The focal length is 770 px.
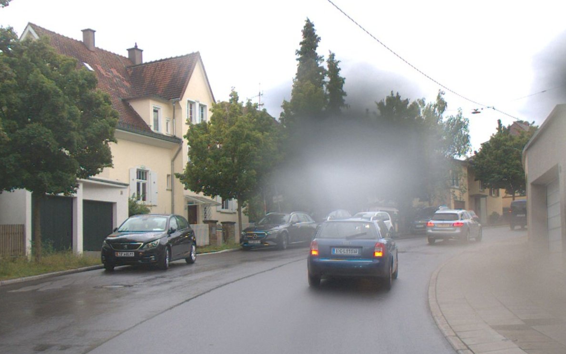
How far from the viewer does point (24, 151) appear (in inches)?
752

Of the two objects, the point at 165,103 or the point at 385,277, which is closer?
the point at 385,277

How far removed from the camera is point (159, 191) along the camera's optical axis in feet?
129

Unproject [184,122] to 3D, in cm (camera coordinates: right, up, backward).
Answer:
(-517, 270, -4046)

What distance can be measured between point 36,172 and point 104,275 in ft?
10.8

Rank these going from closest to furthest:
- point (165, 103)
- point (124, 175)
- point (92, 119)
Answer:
point (92, 119) < point (124, 175) < point (165, 103)

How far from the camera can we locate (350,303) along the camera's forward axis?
48.8 ft

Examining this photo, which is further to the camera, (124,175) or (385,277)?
(124,175)

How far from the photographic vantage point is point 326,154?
40.3 m

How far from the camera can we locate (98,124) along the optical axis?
20.6 metres

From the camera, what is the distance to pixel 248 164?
33.1 m

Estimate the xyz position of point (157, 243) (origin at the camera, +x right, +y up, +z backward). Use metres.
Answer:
(-3.35, -1.70, -20.42)

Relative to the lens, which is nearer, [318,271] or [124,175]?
[318,271]

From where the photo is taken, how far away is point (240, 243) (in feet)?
111

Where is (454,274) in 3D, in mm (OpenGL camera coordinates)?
(4233, -2287, -18895)

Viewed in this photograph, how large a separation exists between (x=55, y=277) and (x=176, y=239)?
12.4 ft

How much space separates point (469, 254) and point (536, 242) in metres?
7.48

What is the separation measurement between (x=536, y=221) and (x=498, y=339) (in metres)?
10.5

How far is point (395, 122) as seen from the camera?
50.3 metres

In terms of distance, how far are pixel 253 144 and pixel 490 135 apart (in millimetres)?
41706

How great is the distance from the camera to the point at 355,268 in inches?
580

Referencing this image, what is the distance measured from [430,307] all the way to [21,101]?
11569 millimetres

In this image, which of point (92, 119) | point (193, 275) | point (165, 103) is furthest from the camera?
point (165, 103)
